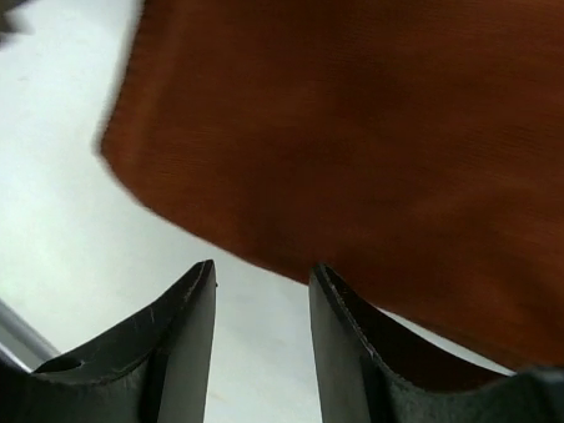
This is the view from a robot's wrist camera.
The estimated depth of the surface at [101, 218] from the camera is 8.5 inches.
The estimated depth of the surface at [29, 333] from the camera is 10.7 inches.
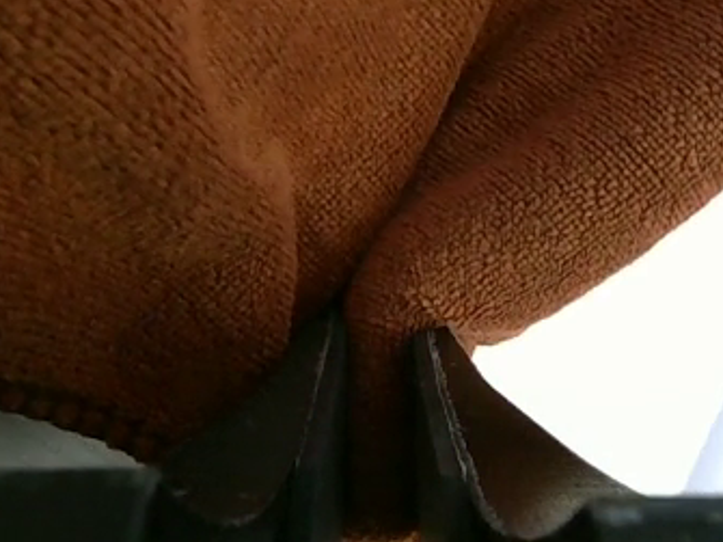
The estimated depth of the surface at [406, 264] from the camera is 5.4 inches.
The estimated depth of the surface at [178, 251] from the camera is 4.7 inches.
